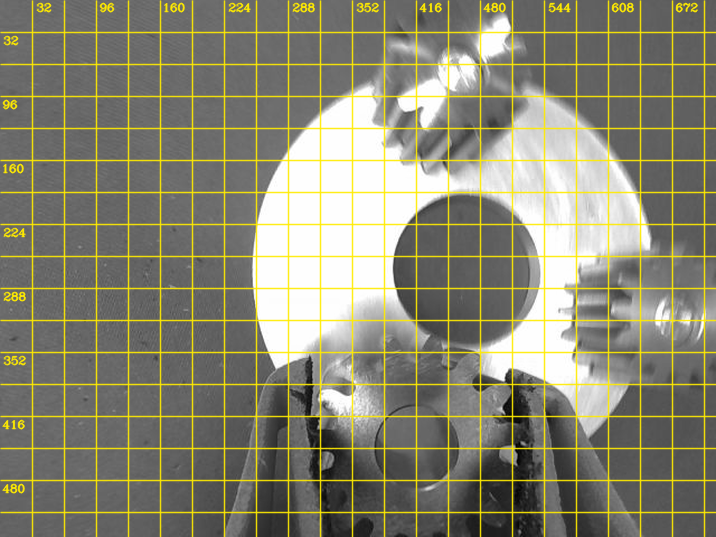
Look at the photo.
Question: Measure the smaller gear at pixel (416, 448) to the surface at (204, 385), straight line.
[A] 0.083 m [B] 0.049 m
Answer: [A] 0.083 m

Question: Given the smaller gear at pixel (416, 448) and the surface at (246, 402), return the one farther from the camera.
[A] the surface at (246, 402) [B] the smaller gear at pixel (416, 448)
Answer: [A] the surface at (246, 402)

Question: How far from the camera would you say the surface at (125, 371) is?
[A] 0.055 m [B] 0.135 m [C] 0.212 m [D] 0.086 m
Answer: [B] 0.135 m

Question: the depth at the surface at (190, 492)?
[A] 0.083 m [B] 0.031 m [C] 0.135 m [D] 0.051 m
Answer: [C] 0.135 m

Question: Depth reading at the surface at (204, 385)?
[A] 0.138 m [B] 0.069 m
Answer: [A] 0.138 m

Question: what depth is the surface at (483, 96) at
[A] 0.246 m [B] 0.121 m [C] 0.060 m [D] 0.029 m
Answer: [B] 0.121 m

